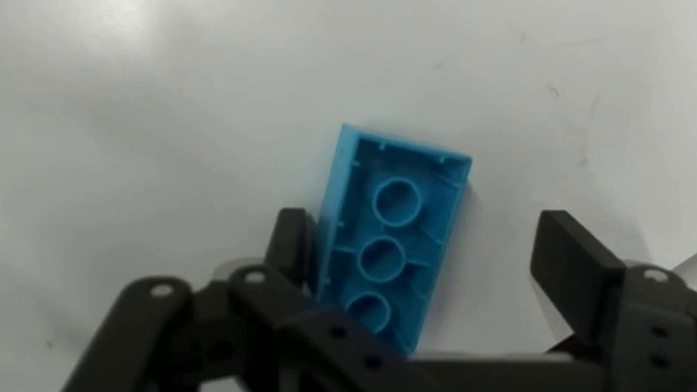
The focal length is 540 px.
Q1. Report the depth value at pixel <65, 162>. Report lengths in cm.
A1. 14.6 centimetres

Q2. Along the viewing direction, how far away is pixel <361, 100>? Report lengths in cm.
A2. 15.6 centimetres

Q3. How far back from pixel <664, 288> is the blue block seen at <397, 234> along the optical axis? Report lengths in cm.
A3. 3.3 centimetres

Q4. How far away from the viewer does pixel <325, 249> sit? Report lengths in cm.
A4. 14.6 centimetres

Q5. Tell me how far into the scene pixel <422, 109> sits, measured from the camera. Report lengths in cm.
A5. 16.0 centimetres

